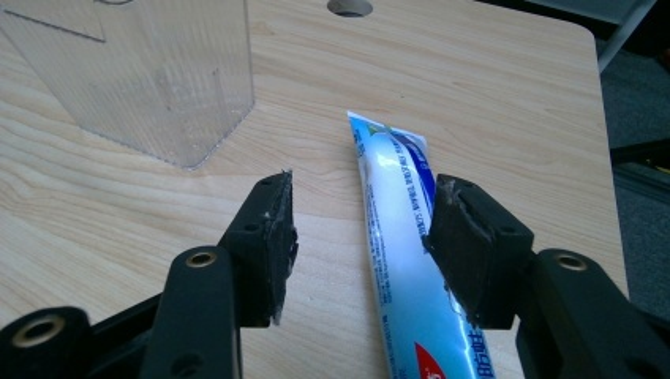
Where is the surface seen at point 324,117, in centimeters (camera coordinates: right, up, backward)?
(-0.7, 5.3, -25.6)

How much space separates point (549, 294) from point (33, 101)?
1.096ft

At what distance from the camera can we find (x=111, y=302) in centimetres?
16.7

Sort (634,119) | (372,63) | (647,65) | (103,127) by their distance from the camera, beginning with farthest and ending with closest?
(647,65) → (634,119) → (372,63) → (103,127)

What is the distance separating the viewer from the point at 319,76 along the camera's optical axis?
0.943ft

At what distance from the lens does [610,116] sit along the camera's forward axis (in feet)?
3.786

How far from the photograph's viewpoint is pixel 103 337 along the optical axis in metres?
0.060

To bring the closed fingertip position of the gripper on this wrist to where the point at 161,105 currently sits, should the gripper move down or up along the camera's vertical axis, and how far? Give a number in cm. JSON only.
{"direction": "up", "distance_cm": 5.0}

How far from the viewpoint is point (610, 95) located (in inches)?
48.09

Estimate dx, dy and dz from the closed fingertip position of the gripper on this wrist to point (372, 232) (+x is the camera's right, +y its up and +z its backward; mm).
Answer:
(10, -16, -62)

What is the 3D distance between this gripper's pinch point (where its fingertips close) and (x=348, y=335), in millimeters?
81

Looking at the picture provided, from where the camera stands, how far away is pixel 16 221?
0.628 ft

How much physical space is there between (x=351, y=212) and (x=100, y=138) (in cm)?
17.9

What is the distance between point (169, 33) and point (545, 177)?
0.782ft

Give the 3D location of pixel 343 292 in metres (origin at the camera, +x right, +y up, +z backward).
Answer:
(0.005, -0.053, -0.175)

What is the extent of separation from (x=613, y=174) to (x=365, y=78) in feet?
3.546

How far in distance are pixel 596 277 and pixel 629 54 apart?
73.03 inches

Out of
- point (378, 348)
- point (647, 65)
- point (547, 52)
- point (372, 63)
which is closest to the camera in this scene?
point (378, 348)

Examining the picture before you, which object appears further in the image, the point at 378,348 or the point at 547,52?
the point at 547,52

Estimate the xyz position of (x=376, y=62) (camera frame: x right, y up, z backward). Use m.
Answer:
(0.038, 0.113, -0.305)

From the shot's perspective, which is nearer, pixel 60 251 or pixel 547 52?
pixel 60 251

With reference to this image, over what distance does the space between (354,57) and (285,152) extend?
0.427 feet

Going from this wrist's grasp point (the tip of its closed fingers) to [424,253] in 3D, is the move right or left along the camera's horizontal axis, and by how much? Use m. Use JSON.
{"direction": "right", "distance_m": 0.032}

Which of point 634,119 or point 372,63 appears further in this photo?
point 634,119

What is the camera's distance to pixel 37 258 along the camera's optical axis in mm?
179

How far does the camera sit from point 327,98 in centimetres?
27.0

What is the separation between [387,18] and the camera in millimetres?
356
